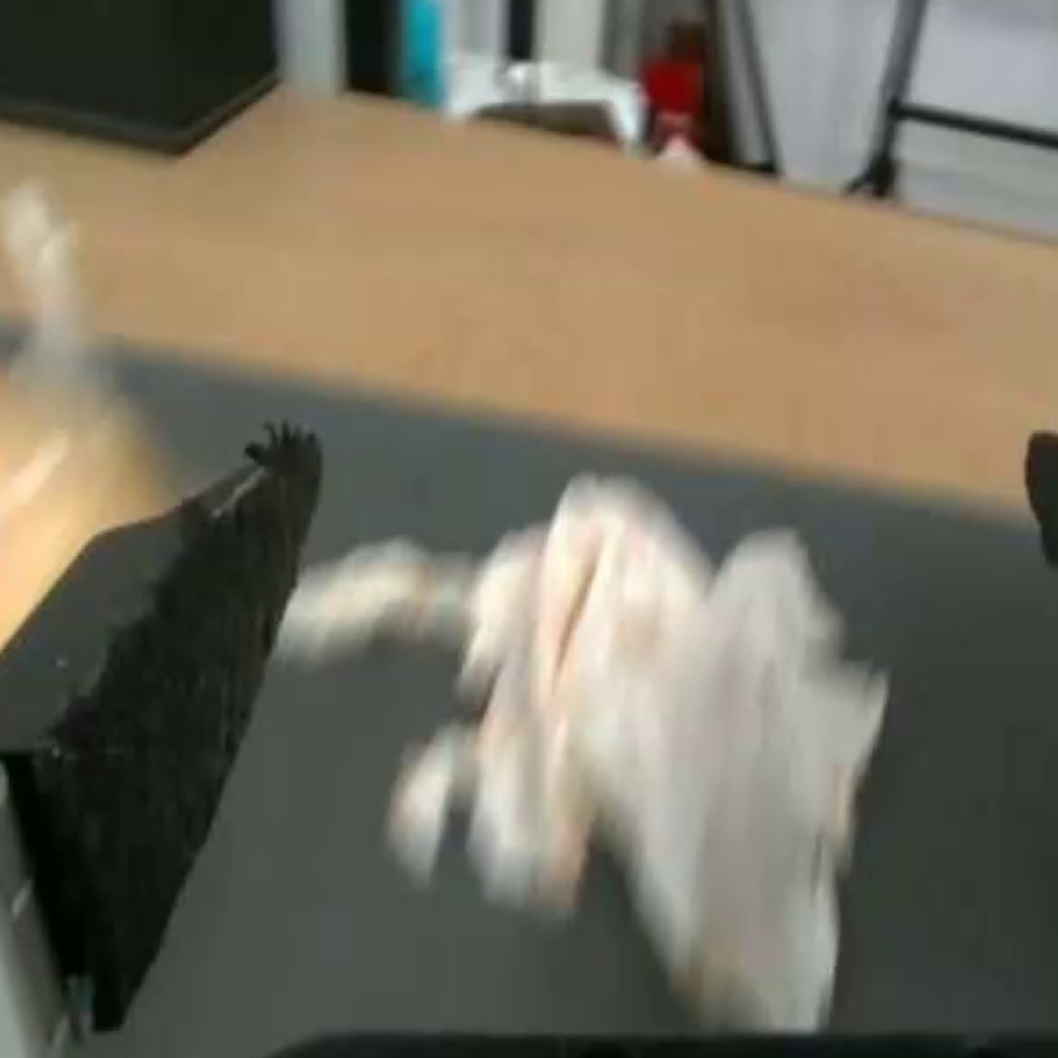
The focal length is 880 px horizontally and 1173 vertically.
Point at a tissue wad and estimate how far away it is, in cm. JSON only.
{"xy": [632, 715], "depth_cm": 19.4}
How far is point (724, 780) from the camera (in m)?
0.198
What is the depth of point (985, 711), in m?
0.238
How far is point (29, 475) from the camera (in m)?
0.181
